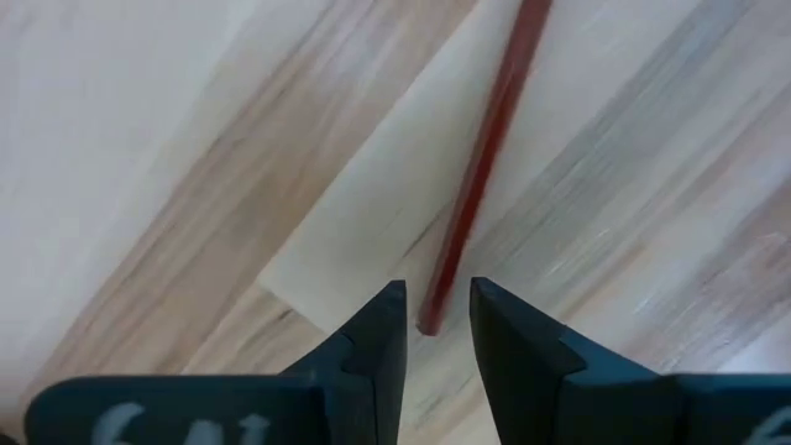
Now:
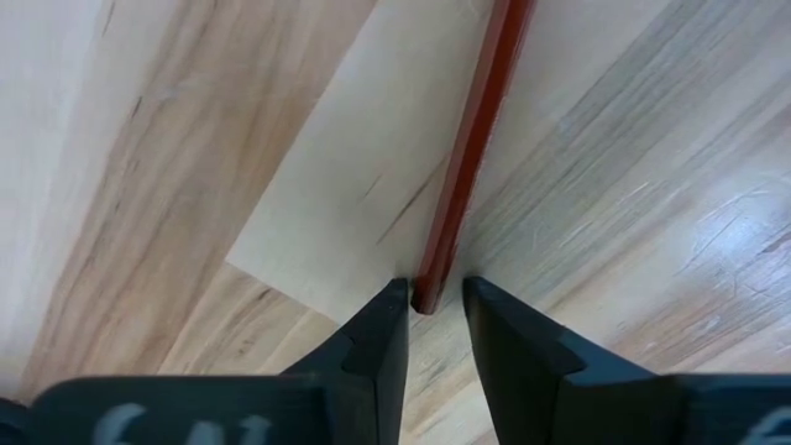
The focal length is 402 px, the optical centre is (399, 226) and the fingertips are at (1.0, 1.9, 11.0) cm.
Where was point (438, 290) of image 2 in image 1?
[442, 312]
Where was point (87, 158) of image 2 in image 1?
[161, 184]
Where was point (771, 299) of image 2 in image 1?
[719, 334]
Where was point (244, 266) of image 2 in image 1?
[271, 287]
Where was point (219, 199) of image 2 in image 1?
[260, 227]
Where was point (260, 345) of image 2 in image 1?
[271, 366]
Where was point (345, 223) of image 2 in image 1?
[364, 252]
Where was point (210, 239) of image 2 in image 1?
[245, 261]
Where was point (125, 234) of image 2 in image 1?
[172, 252]
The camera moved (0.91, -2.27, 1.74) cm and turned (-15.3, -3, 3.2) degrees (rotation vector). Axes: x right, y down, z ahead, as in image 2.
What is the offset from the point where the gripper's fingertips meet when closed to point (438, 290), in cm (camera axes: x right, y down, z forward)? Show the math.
In image 1: (442, 312)
Lens distortion: small
Without the rotation = (442, 312) rotated by (15.3, 3, -3.2) degrees = (464, 201)
Shift in y = 201 - 290 = -89 px
Pixels from centre = 201 - 226 = -25 px
Depth = (focal length * move down - pixels from centre * move ahead) / shift = (402 * (-2.27) - (-25) * 1.74) / (-89) = (-912.54 - (-43.5)) / (-89) = -869.04 / (-89) = 9.8 cm
Right of the camera = (x - centre x) * depth / focal length = (438 - 399) * 9.8 / 402 = 1.0 cm
Down from the camera = (y - centre y) * depth / focal length = (290 - 226) * 9.8 / 402 = 1.6 cm
Offset = (right, down, depth) - fingertips = (1.0, 1.6, 9.8) - (1.0, 1.9, 11.0) = (0.0, -0.3, -1.2) cm
Between the fingers? yes
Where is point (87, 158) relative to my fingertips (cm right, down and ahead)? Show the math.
In image 1: (161, 184)
Lens distortion: small
Without the rotation = (161, 184) rotated by (15.3, 3, -3.2) degrees = (170, 86)
Shift in x = 170 - 87 = 83 px
Pixels from centre = 170 - 399 = -229 px
Depth = (focal length * move right - pixels from centre * move ahead) / shift = (402 * 0.91 - (-229) * 1.74) / 83 = (365.82 - (-398.46)) / 83 = 764.28 / 83 = 9.2 cm
Right of the camera ≈ -7.3 cm
Down from the camera ≈ -1.6 cm
Offset = (right, down, depth) - fingertips = (-7.3, -1.6, 9.2) - (1.0, 1.9, 11.0) = (-8.3, -3.5, -1.8) cm
Between the fingers? no
